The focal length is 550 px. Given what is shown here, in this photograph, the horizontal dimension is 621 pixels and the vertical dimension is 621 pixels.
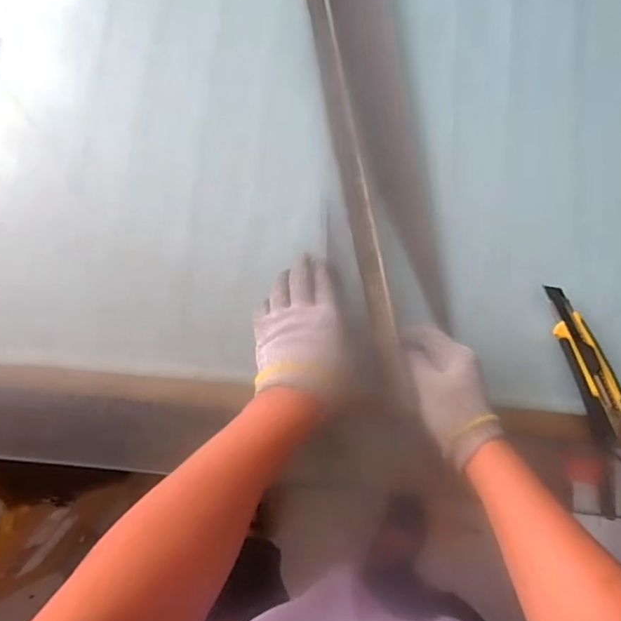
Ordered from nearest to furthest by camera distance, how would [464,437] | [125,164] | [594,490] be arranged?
[464,437]
[125,164]
[594,490]

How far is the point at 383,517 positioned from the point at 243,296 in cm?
81.8

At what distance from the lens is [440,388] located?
0.475 metres

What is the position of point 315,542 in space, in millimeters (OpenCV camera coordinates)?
(11, 520, 1226)

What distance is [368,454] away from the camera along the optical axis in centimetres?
123.3

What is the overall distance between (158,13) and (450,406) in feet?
1.892

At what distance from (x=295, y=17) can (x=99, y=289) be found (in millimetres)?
401

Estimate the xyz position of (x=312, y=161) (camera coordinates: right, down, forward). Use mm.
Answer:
(3, -171, 626)

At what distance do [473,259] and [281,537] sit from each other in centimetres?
88.6

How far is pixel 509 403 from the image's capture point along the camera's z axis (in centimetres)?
55.0

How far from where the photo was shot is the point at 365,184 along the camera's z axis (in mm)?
583

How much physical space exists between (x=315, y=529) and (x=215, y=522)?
0.952 metres

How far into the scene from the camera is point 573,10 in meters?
0.670

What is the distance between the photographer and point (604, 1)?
2.197 ft

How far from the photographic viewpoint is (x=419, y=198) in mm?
598

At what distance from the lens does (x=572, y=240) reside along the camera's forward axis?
602mm

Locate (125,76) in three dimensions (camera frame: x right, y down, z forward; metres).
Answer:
(-0.216, -0.275, 0.646)

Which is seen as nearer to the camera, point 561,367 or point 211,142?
point 561,367

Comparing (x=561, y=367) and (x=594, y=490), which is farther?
(x=594, y=490)

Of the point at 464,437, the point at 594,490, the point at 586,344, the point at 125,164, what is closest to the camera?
the point at 464,437

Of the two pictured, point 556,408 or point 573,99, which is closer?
point 556,408

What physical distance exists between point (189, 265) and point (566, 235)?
1.371 feet

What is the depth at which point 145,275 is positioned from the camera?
58.6 cm
